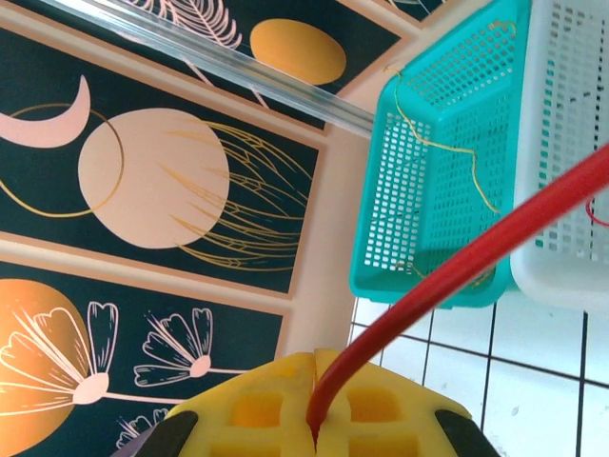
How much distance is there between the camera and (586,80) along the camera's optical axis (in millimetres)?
361

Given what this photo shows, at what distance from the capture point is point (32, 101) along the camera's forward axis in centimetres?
59.1

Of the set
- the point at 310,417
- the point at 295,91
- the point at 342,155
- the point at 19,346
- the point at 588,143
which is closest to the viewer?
the point at 310,417

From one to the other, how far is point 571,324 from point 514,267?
0.369 ft

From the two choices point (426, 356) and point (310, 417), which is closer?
point (310, 417)

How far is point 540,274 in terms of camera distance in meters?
0.31

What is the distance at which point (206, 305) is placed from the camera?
68.0 centimetres

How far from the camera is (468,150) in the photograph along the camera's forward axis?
1.766 ft

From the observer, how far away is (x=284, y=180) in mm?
762

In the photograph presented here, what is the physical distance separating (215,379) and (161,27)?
0.63 meters

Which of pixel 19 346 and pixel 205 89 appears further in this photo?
pixel 205 89

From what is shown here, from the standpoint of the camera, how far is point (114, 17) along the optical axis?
629 millimetres

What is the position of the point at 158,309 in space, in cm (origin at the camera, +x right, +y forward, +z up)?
(-25.1, 64.6, -13.3)

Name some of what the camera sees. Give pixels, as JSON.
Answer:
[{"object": "red cable", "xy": [477, 262]}, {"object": "tan cable", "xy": [419, 138]}]

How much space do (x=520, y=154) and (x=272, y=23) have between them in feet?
1.50

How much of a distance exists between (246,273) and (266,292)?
0.06 m

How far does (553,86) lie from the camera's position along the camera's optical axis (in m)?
0.35

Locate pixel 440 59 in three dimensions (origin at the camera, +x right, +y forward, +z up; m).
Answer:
(0.189, 0.520, 0.241)
